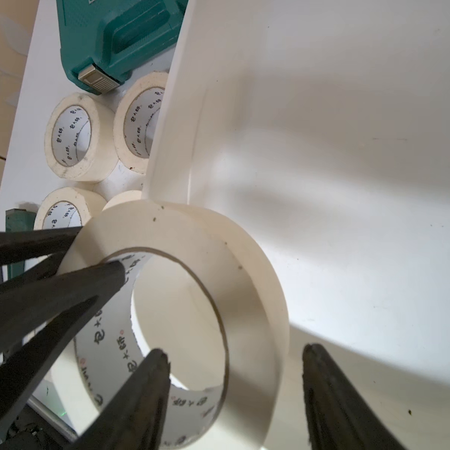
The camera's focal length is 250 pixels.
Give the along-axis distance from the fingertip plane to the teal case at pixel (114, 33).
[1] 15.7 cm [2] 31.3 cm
2

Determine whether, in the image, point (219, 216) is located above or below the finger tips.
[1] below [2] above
2

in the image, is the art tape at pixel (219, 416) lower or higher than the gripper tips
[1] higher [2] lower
2

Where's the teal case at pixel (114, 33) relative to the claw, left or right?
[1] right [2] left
2

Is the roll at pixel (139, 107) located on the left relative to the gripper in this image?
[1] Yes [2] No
1

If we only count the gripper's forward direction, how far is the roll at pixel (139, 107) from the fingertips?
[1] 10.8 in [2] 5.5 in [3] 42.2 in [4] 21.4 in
1

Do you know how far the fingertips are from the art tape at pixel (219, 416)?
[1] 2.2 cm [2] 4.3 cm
1

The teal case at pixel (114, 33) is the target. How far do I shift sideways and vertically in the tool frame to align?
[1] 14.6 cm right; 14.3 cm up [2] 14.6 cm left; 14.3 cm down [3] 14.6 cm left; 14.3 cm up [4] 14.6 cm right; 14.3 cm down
3

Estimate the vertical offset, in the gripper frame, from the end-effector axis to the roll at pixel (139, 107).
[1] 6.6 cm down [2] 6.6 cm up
2

